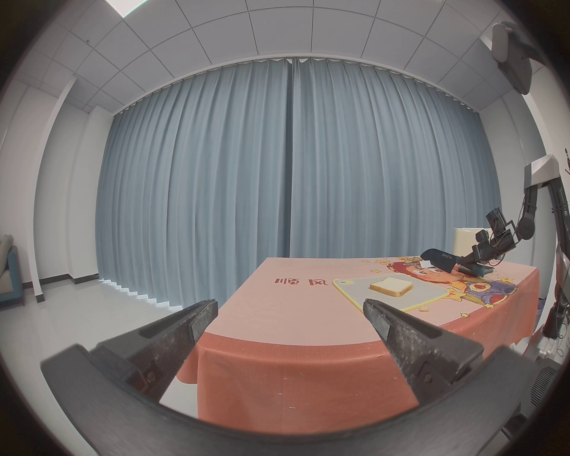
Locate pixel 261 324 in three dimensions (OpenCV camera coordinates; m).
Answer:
(-0.035, 0.149, 0.214)

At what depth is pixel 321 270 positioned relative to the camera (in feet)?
1.703

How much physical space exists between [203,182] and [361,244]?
147.9 cm

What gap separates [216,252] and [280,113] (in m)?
1.377

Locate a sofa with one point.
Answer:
(6, 270)

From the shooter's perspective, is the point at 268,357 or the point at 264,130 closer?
the point at 268,357

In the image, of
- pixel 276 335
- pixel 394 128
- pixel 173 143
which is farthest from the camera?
pixel 173 143

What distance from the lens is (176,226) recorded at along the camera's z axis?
129.3 cm

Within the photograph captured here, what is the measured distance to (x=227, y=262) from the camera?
1.273 metres

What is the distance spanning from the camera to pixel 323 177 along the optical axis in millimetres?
1206

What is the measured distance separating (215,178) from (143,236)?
1083mm

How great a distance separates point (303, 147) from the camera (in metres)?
1.206

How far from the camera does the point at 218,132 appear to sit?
4.121 ft

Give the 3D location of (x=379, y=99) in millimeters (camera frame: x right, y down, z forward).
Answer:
(977, -1333, 1140)

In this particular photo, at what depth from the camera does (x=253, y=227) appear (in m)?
1.222

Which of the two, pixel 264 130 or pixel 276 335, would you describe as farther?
pixel 264 130

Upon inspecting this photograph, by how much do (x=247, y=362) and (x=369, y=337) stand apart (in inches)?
6.35

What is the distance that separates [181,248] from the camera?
1.293 metres
